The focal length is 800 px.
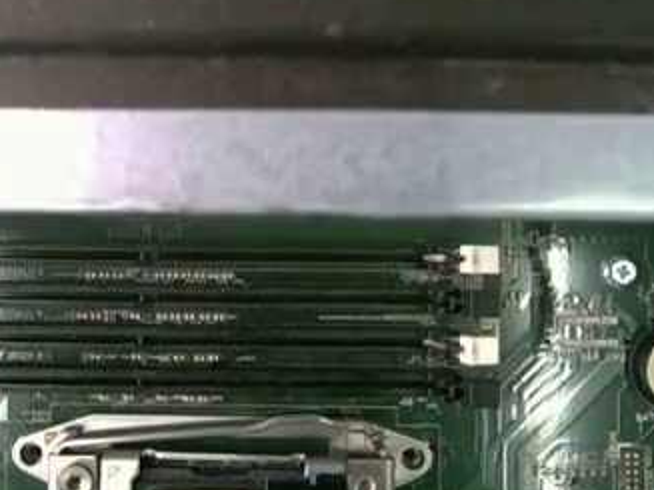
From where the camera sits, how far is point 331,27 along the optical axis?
48mm

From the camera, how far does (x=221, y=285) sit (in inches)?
7.68

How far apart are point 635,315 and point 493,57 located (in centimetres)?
17.2

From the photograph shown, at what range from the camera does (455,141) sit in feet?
0.163

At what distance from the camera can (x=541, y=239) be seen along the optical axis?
0.204 m

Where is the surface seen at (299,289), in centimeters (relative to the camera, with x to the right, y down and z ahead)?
(-0.7, 1.1, 19.7)

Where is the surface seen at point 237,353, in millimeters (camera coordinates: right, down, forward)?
(-22, 26, 195)

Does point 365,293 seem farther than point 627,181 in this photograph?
Yes

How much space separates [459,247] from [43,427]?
110mm

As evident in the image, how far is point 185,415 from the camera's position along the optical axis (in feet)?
0.639

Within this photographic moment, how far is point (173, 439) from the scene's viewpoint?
7.59 inches

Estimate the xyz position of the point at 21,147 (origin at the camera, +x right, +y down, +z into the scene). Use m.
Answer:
(-0.019, -0.006, 0.048)

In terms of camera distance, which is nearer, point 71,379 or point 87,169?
point 87,169

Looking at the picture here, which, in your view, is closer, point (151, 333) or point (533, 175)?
point (533, 175)

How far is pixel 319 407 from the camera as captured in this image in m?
0.197

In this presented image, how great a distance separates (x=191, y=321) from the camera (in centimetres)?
19.5

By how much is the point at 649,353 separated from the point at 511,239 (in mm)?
43

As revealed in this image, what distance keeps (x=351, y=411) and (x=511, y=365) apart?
0.136 feet

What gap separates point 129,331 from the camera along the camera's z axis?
19.3cm

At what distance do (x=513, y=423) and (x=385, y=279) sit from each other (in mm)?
48

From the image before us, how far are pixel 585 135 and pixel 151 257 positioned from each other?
155 mm
